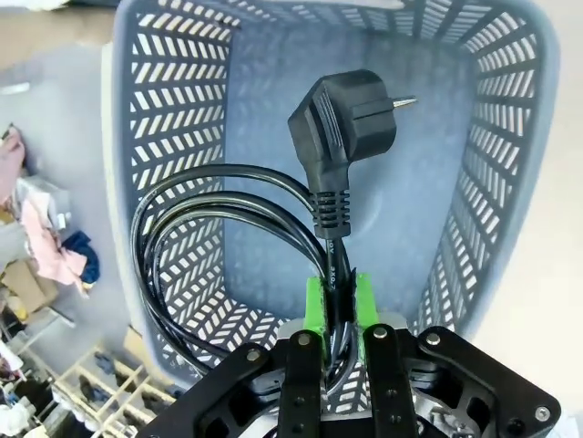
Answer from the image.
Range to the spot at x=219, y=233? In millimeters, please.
Roughly 322 mm from the viewpoint.
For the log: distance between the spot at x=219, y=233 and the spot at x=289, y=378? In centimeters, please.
They're about 24.6 cm apart.
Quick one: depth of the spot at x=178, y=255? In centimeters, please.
It's about 27.0 cm away.
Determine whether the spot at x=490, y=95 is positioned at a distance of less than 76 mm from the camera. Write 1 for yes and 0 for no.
0
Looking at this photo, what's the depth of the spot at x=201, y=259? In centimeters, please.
30.6 cm, roughly.
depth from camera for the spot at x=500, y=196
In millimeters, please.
It's 139 mm away.
